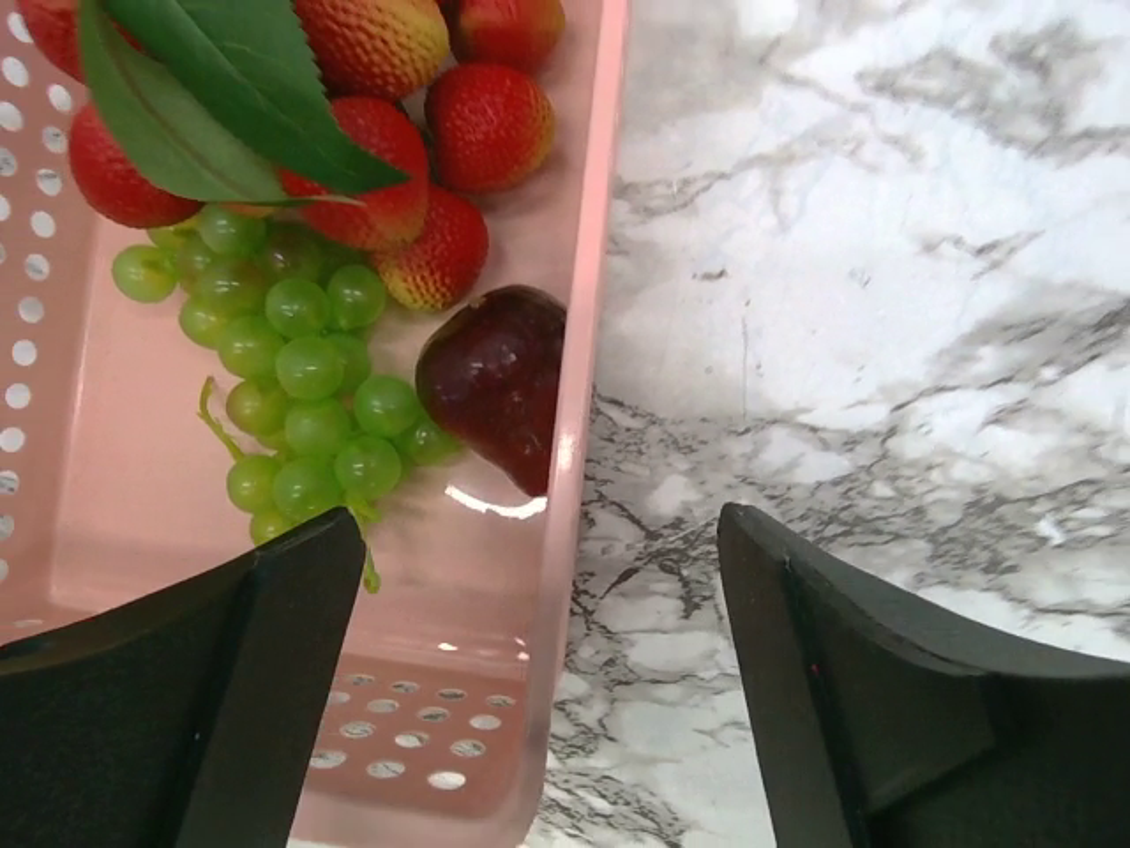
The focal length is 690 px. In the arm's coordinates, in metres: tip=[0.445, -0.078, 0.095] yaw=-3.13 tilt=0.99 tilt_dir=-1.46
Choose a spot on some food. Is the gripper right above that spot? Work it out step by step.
Food: at (491, 122)
Going straight down, the gripper lands at: (538, 519)
Gap right in the picture: about -0.020 m
Gap up in the picture: about 0.111 m
Picture right, in the arm's axes = (cos(yaw), sin(yaw)) = (cos(-3.13), sin(-3.13)) = (-1.000, -0.012)
Picture up, in the arm's axes = (-sin(yaw), cos(yaw)) = (0.012, -1.000)
Move = gap right * picture right + gap up * picture up = -0.020 * (-1.000, -0.012) + 0.111 * (0.012, -1.000) = (0.021, -0.111) m
Goal = tip + move = (0.445, -0.078) + (0.021, -0.111) = (0.466, -0.189) m
Length of the move = sqrt(0.021^2 + (-0.111)^2) = 0.113 m
Lined up (within 0.02 m)? 0.113 >= 0.02, so no
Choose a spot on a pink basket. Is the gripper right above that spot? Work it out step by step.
Pink basket: at (429, 758)
Going straight down, the gripper lands at: (538, 519)
Gap right in the picture: about -0.030 m
Gap up in the picture: about -0.058 m
Picture right, in the arm's axes = (cos(yaw), sin(yaw)) = (cos(-3.13), sin(-3.13)) = (-1.000, -0.012)
Picture up, in the arm's axes = (-sin(yaw), cos(yaw)) = (0.012, -1.000)
Move = gap right * picture right + gap up * picture up = -0.030 * (-1.000, -0.012) + (-0.058) * (0.012, -1.000) = (0.029, 0.058) m
Goal = tip + move = (0.445, -0.078) + (0.029, 0.058) = (0.474, -0.020) m
Length of the move = sqrt(0.029^2 + 0.058^2) = 0.065 m
Lined up (within 0.02 m)? 0.065 >= 0.02, so no
